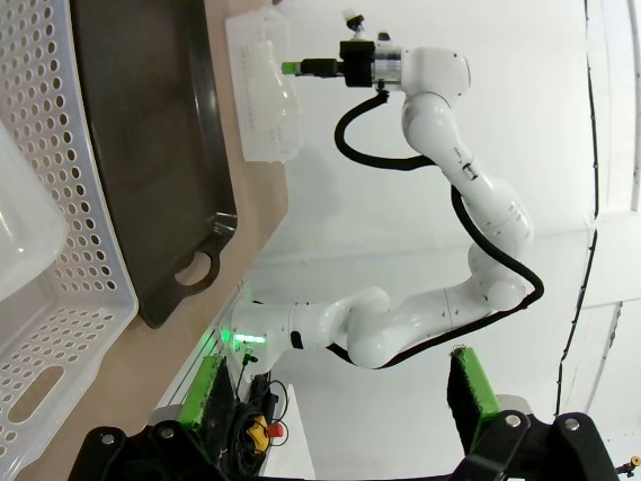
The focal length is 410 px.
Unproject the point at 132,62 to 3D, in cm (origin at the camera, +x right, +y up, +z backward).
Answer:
(-20.2, 19.0, -37.6)

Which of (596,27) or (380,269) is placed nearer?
(596,27)

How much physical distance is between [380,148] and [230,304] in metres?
0.97

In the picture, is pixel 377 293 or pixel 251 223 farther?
pixel 377 293

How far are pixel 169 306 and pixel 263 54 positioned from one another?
46.3cm

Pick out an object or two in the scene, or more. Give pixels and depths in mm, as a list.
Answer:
- tray [147,108]: 410 mm

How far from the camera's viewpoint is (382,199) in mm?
1736

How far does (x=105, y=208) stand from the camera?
244mm

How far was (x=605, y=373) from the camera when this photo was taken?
5.801ft

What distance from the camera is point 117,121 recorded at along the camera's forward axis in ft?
1.17

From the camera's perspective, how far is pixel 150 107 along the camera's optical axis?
0.41m

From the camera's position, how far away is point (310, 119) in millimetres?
1657

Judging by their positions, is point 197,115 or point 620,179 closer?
point 197,115

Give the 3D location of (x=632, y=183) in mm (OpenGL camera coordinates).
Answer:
(1365, 250, -1407)

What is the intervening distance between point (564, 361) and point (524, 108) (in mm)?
1279

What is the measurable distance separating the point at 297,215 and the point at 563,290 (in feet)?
4.18

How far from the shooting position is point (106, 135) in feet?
1.11

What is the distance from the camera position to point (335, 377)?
6.465 ft
